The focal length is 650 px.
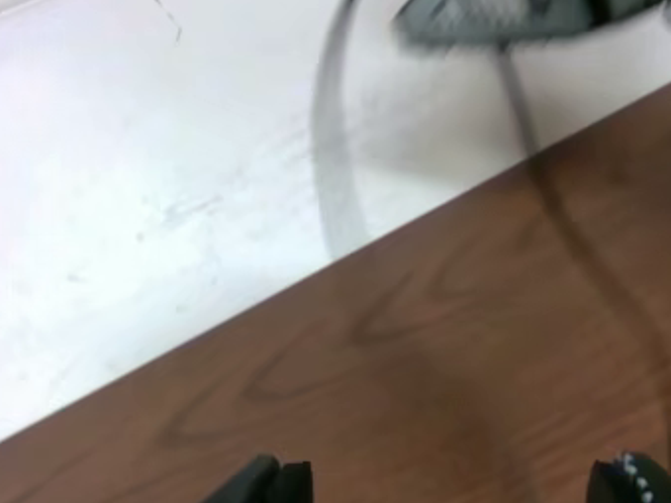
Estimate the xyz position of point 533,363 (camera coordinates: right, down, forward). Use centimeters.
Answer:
(17.9, 10.1, 56.1)

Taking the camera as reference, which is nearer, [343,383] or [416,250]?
[343,383]

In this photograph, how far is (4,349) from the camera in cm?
64.1

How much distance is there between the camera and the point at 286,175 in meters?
0.632

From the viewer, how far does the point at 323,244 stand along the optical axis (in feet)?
2.298

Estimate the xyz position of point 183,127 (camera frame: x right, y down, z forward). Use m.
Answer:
(-0.123, -0.103, 0.568)

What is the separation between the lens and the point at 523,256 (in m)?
0.643

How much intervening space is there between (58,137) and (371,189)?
285mm

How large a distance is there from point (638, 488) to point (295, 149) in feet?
1.831

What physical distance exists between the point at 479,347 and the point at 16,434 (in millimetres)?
474

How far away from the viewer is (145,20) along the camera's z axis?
1.666 feet

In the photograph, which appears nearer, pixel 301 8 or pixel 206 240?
pixel 301 8

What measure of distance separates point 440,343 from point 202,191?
25.9 centimetres

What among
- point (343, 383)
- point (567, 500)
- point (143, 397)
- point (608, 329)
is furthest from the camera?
point (143, 397)

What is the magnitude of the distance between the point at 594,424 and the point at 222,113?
40.9 centimetres

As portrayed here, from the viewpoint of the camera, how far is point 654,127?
0.702 metres

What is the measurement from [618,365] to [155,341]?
0.459 meters

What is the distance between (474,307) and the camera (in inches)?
24.48

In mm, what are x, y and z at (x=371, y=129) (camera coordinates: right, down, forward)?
(37, -119, 633)

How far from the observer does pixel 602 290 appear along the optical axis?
0.584m

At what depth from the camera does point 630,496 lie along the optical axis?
80 mm

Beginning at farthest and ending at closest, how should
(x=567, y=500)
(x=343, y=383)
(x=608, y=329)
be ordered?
(x=343, y=383)
(x=608, y=329)
(x=567, y=500)

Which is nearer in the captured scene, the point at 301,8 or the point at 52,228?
the point at 301,8
